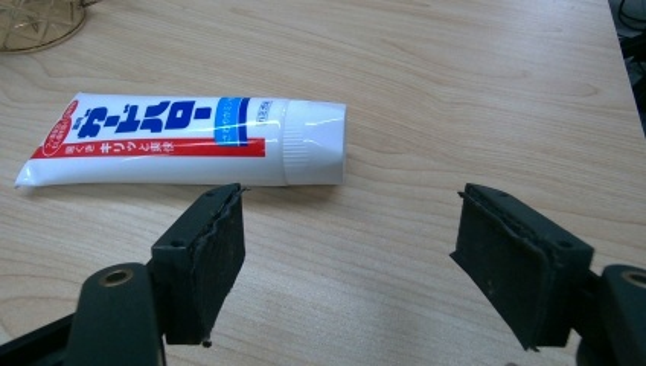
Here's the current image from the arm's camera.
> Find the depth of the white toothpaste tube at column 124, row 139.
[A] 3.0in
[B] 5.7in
B
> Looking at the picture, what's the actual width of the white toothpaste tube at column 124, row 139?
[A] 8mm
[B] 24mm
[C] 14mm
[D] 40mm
D
